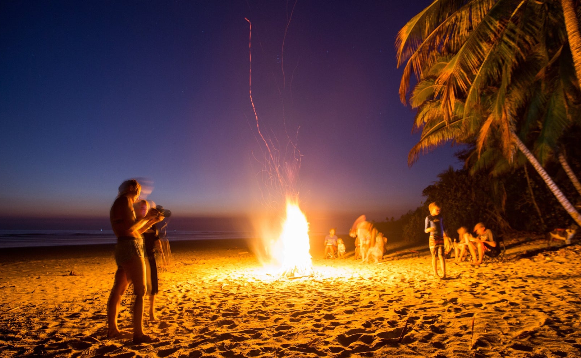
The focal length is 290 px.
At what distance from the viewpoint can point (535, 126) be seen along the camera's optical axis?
12.4 m

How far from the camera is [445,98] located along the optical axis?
8.62 meters

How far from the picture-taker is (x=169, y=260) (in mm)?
10911

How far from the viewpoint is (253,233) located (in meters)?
42.7

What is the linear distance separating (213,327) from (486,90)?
1336cm

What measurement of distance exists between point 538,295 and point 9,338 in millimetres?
7693

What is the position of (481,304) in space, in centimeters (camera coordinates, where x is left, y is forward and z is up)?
(-295, 435, -195)

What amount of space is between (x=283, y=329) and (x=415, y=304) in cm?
229

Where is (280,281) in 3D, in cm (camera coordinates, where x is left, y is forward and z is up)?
(24, 752, -270)

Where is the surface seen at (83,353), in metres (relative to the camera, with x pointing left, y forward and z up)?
(2.30, 3.18, -1.95)

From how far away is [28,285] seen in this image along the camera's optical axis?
23.4ft

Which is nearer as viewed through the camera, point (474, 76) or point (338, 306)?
point (338, 306)

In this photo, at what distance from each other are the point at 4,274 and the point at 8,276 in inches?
14.5

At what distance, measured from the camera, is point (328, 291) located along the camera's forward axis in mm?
6173

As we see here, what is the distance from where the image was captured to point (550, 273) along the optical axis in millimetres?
5886

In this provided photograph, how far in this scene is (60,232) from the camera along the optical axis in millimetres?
43999

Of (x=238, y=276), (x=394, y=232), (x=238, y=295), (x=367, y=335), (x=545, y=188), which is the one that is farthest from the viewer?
(x=394, y=232)

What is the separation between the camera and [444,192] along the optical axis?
15789 mm

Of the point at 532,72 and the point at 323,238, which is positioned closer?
the point at 532,72

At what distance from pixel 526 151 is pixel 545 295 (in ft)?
26.2

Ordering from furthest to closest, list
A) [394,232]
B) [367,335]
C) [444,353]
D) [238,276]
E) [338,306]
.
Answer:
[394,232] → [238,276] → [338,306] → [367,335] → [444,353]

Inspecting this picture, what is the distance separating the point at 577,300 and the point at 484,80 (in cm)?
726

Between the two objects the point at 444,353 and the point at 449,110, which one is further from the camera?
the point at 449,110
